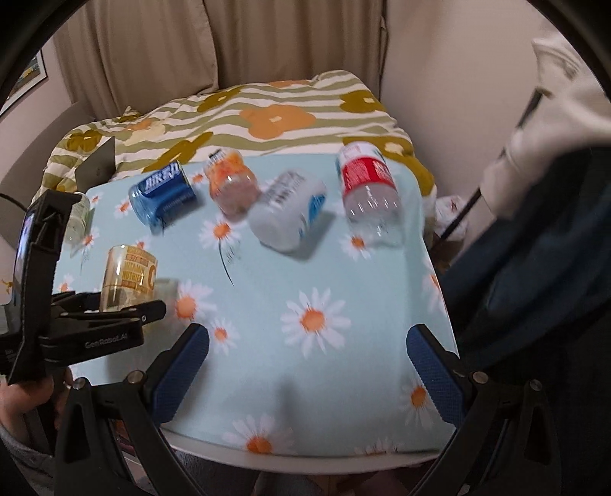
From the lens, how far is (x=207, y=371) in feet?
0.624

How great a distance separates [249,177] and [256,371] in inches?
8.19

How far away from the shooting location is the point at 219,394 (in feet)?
0.585

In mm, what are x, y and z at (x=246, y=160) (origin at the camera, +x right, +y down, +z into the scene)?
(-98, -164, 354)

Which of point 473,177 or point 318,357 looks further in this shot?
point 473,177

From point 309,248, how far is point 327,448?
204 millimetres

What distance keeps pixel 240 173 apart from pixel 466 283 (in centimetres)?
27.6

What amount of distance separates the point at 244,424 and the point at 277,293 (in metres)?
0.132

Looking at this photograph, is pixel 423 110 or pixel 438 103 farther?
pixel 423 110

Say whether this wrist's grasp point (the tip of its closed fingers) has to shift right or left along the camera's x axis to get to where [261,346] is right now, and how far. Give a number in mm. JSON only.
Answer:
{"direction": "left", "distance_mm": 42}

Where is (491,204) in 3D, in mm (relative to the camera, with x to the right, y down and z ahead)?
(156, -47, 148)

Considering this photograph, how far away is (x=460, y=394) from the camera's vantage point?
0.058 metres

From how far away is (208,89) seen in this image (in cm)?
104.3

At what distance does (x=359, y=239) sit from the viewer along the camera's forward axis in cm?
26.3

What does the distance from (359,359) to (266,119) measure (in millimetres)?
882

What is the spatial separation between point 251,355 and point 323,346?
67mm

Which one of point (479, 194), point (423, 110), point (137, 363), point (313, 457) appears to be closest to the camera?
point (313, 457)

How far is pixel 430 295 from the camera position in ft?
0.571

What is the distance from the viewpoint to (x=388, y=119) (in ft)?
2.327

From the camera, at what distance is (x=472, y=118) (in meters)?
0.472

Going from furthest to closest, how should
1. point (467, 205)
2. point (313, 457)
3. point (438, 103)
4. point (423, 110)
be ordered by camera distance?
point (423, 110), point (438, 103), point (467, 205), point (313, 457)

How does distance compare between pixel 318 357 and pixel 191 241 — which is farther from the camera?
pixel 191 241

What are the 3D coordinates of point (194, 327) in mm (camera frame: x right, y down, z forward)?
(-53, 33, 101)

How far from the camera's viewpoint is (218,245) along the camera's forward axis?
0.872 feet

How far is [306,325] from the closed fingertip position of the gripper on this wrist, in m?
0.089

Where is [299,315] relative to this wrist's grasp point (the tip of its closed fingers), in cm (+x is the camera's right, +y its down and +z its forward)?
(-0.7, 1.6, 9.1)

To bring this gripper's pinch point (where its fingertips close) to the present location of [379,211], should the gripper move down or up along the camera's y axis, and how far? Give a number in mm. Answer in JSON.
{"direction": "up", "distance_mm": 88}
